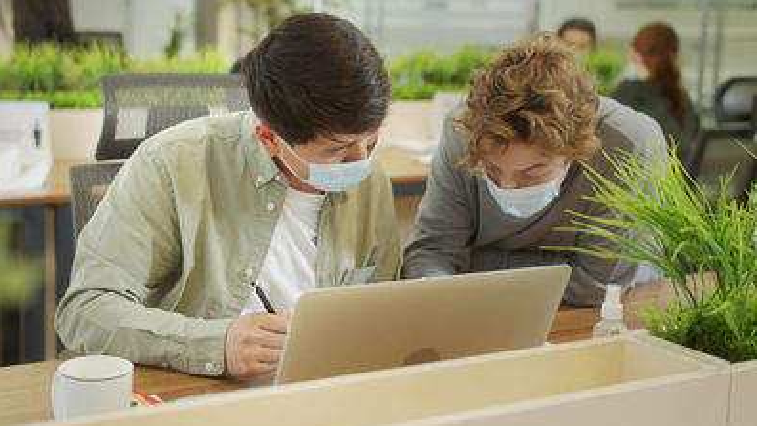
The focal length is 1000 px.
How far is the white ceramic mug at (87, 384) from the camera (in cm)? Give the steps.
Edge pixels: (51, 387), (133, 387)
Actual span ~ 9.4 cm
Span in the image = 133 - 51 = 82 px
Distance = focal length * actual span / span in the image = 1000 * 9.4 / 82 = 114.6 cm
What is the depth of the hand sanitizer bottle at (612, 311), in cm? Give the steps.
Edge pixels: (609, 284), (609, 336)
Actual span ~ 7.2 cm
Span in the image = 336 - 284 = 52 px
Distance = focal length * actual span / span in the image = 1000 * 7.2 / 52 = 138.5 cm
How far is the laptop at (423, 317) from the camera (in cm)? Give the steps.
Edge pixels: (287, 339), (562, 298)
Actual span ~ 32.1 cm
Span in the image = sqrt((562 - 287)**2 + (339 - 298)**2) = 278 px
Distance = focal length * actual span / span in the image = 1000 * 32.1 / 278 = 115.5 cm
